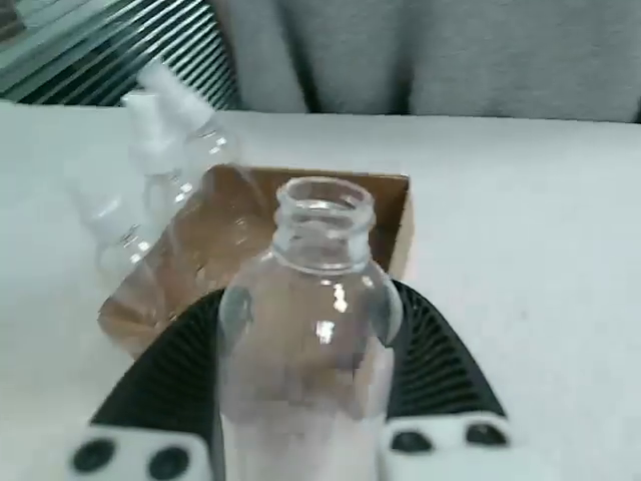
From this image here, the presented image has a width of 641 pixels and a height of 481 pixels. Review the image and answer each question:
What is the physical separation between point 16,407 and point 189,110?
213 millimetres

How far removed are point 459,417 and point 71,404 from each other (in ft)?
0.89

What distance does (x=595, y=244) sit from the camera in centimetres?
30.7

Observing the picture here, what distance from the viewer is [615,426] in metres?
0.22

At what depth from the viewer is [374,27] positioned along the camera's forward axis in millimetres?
378

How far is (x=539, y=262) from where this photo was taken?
0.997ft

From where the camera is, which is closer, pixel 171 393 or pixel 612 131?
pixel 171 393

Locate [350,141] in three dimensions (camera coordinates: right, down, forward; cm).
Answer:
(1.9, -9.9, 45.1)

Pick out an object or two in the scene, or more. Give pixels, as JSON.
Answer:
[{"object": "clear bottle", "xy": [319, 292]}]

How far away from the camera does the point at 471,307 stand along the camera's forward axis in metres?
0.28

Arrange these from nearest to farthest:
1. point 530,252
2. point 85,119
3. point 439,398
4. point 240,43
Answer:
point 439,398 < point 530,252 < point 240,43 < point 85,119

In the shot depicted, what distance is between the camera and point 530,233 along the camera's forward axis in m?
0.32

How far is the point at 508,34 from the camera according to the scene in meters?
0.35

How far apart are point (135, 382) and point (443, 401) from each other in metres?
0.06

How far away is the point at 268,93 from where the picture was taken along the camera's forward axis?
0.46 meters

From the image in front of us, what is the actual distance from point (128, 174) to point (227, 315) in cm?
41.9

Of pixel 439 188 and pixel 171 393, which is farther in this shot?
pixel 439 188

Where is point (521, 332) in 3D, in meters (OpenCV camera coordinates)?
(0.112, 0.054, 0.267)
